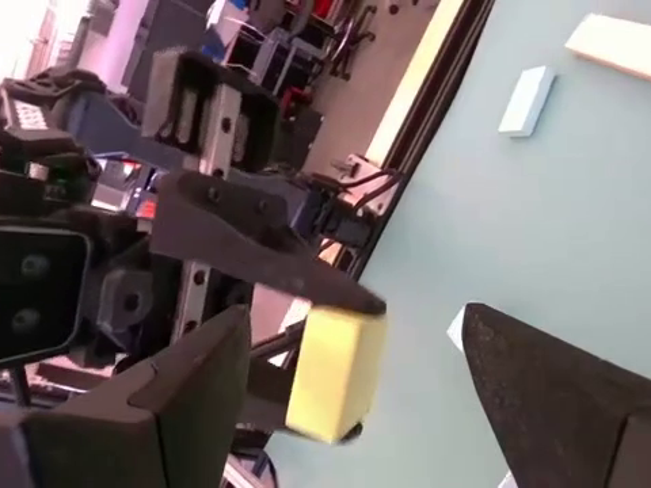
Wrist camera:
depth reading for the spot at pixel (139, 308) (centimetres) = 16.2
the spot at pixel (296, 31) / the spot at pixel (594, 437) distance (centimetres) = 407.0
the spot at pixel (296, 31) compared to the spot at pixel (634, 346), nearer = spot at pixel (634, 346)
depth to the spot at pixel (594, 437) (centimetres) = 6.4
distance camera to the spot at pixel (232, 465) (centimetres) = 59.0
